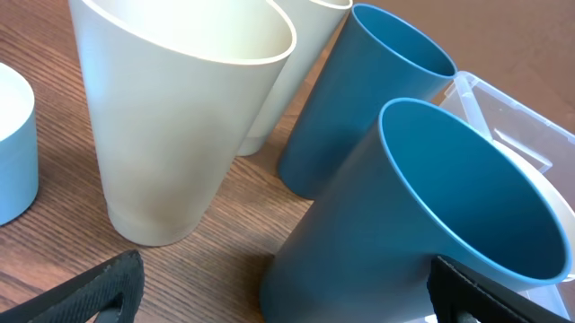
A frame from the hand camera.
Placing cropped thumbnails of the small blue cup at [19, 147] and the dark blue cup at [388, 64] side by side in their original left-to-right order, which would be at the left end, the dark blue cup at [388, 64] or the small blue cup at [19, 147]? The small blue cup.
A point further along the ray from the dark blue cup at [388, 64] past the small blue cup at [19, 147] lies on which side of the small blue cup at [19, 147], left or right? Left.
